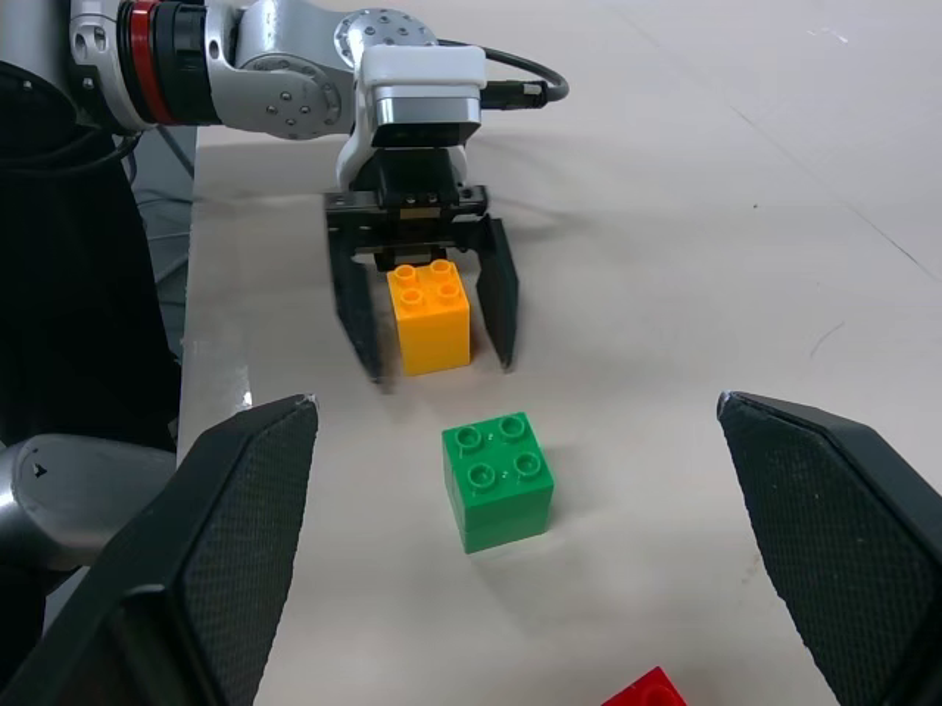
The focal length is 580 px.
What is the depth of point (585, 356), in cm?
26.5
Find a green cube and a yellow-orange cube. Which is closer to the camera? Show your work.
Green cube: pixel (498, 477), depth ≈ 19.2 cm
Yellow-orange cube: pixel (430, 302), depth ≈ 23.9 cm
Depths: 19.2 < 23.9
Answer: green cube
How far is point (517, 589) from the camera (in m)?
0.199
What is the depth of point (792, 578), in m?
0.081
